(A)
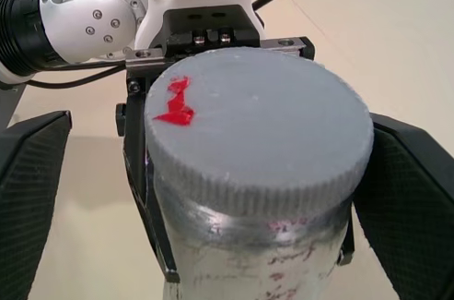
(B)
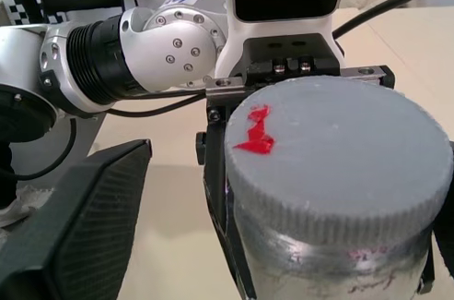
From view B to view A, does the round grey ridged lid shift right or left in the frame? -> Left
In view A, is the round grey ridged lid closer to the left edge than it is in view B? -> Yes
